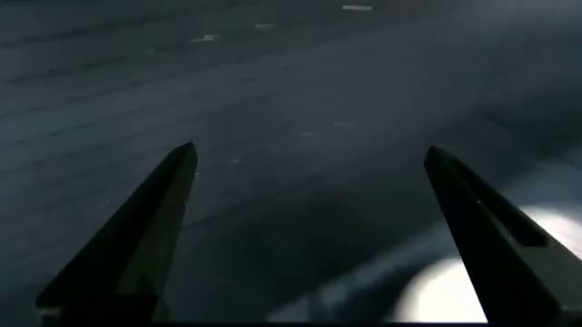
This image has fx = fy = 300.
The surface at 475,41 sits 18.9 in from the camera.
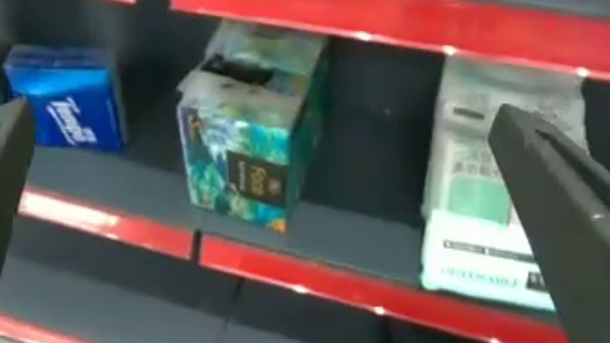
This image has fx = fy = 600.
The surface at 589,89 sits 33.5 in from the camera.
